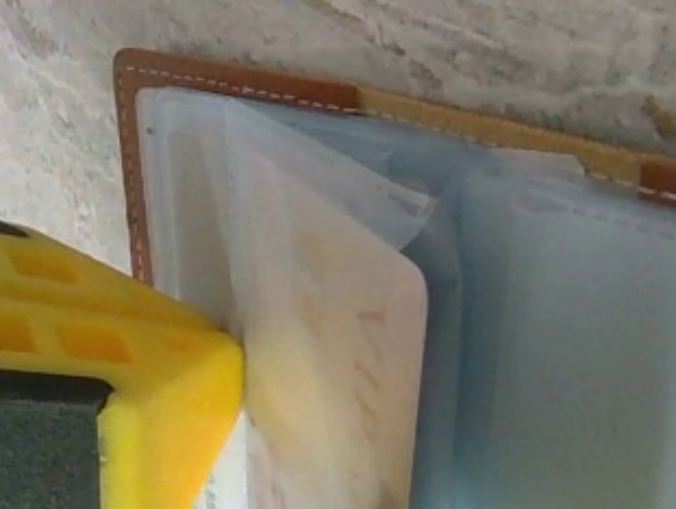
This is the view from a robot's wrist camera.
Say how far the surface at (481, 499) is from the surface at (444, 505). Use metres. Number only.
=> 0.004
Find which of the surface at (444, 505) and the surface at (248, 81) lies farther from the camera.
=> surface at (248, 81)
Let me know the depth of the surface at (522, 340). Use metres. Number only.
=> 0.085
